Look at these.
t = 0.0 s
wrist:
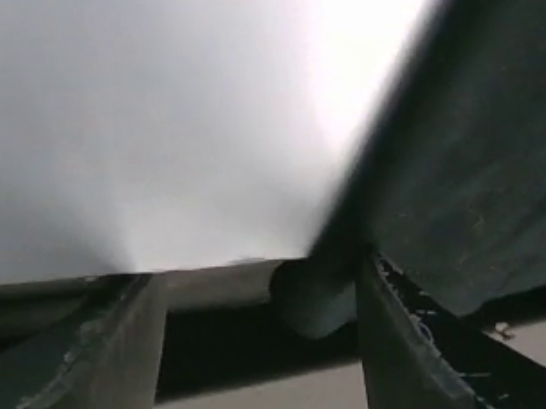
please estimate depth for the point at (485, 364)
87 mm

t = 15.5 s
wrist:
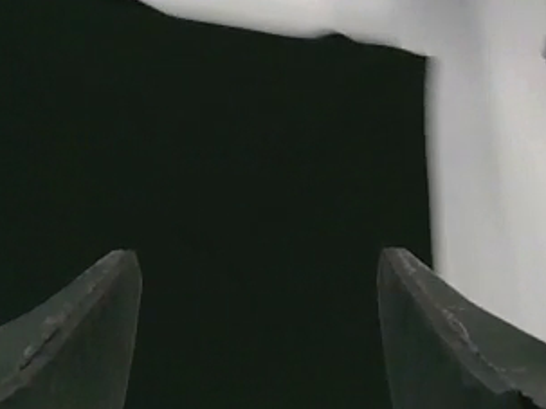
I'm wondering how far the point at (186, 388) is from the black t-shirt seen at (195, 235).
77 mm

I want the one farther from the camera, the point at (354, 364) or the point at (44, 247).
the point at (354, 364)

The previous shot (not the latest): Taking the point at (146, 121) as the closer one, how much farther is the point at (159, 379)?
48 mm

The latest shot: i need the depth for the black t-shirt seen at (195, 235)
350 mm

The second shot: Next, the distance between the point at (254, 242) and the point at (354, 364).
100 mm

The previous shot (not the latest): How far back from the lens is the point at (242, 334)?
164 mm

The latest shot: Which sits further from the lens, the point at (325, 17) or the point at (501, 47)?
the point at (501, 47)

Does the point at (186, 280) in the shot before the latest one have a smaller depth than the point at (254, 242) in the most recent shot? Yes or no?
yes

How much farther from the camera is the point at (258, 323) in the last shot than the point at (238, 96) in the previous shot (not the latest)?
266 mm

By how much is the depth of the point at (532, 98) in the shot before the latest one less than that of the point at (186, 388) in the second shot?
215 mm

